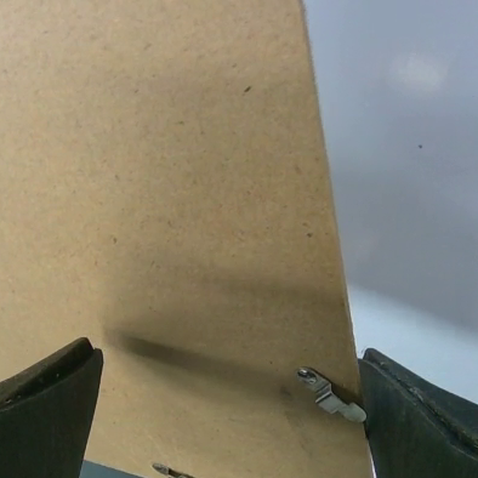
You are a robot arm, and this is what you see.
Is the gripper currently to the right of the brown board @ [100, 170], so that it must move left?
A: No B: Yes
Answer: B
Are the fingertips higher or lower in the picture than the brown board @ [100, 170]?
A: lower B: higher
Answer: A
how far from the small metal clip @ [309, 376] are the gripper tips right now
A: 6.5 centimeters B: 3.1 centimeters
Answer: B
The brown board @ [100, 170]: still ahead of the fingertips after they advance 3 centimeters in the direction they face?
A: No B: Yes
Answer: A
